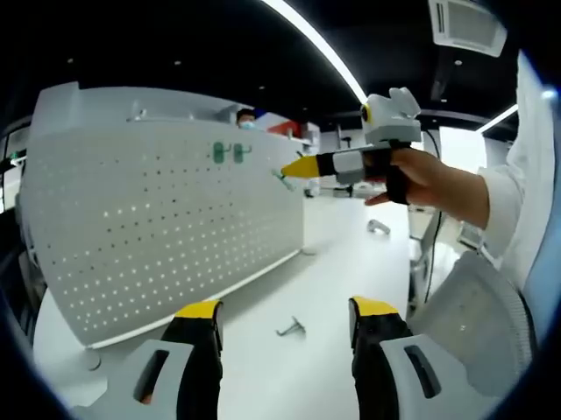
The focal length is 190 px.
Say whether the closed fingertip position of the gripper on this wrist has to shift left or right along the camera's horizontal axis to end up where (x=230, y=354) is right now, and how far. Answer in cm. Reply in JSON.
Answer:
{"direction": "left", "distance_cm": 8.0}

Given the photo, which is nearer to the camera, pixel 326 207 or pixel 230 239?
pixel 230 239

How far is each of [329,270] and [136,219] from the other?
1.555 feet

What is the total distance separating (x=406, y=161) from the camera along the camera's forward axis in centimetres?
16.9

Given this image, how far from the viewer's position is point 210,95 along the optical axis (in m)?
2.627

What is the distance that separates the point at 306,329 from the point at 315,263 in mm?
270

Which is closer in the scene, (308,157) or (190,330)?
(190,330)

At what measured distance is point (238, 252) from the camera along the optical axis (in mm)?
420

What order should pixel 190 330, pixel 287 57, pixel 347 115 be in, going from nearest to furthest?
1. pixel 190 330
2. pixel 287 57
3. pixel 347 115

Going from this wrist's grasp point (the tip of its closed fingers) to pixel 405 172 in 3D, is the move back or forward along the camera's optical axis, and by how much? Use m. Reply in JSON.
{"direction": "forward", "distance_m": 0.056}

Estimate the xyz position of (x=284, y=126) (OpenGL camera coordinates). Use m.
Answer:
(0.041, 2.107, -4.125)

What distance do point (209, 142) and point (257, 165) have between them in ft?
0.456

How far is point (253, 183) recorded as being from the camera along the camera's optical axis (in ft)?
1.429

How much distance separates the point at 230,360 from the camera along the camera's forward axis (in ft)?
0.698

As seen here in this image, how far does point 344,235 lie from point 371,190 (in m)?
2.792

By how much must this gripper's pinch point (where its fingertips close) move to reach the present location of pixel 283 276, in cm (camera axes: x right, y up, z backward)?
(0.5, -11.6, -35.9)

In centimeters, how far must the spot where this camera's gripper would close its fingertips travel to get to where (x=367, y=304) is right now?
6.2

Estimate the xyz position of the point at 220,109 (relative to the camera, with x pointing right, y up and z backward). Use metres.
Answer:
(-1.120, 1.881, -2.843)

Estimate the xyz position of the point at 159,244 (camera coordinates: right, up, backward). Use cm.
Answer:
(-21.4, -5.3, -26.9)

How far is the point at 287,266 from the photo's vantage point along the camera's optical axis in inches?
21.11

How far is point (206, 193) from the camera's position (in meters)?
0.339

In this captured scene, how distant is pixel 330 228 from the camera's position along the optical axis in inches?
35.17

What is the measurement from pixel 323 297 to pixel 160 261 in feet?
1.111

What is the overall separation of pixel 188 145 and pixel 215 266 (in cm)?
25.1

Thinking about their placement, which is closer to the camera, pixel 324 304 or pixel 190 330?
pixel 190 330

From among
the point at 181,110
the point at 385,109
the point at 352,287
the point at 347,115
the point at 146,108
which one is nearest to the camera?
the point at 385,109

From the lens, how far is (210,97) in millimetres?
2635
